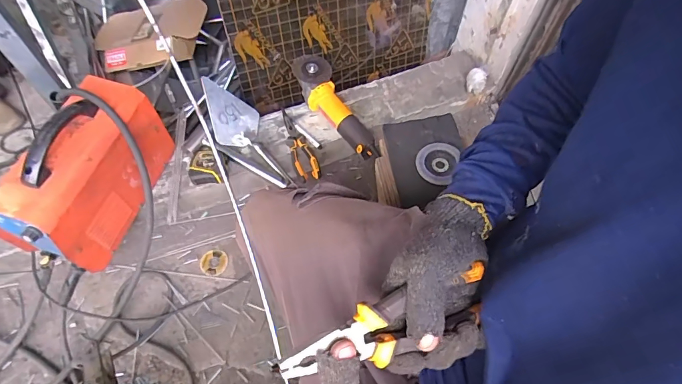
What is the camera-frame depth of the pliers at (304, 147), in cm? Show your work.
Edges: (283, 108), (309, 180)
Real size across the line of sight: about 18.5 cm
Apparent size = sqrt((309 - 283)^2 + (180 - 108)^2) = 77 px
Focal length: about 400 px
Depth = focal length * real size / apparent size = 400 * 18.5 / 77 = 96.1 cm
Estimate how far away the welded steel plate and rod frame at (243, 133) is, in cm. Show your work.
Edges: (202, 77), (294, 184)
Real size across the line of sight: about 33.4 cm
Apparent size = sqrt((294 - 202)^2 + (184 - 77)^2) = 141 px
Depth = focal length * real size / apparent size = 400 * 33.4 / 141 = 94.8 cm
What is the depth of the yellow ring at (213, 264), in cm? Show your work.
Edges: (199, 262), (228, 262)
Real size across the line of sight: about 6.8 cm
Apparent size = 228 - 199 = 29 px
Depth = focal length * real size / apparent size = 400 * 6.8 / 29 = 93.8 cm
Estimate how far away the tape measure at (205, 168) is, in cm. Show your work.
Edges: (189, 163), (227, 163)
Real size across the line of sight: about 8.8 cm
Apparent size = 227 - 189 = 38 px
Depth = focal length * real size / apparent size = 400 * 8.8 / 38 = 92.6 cm
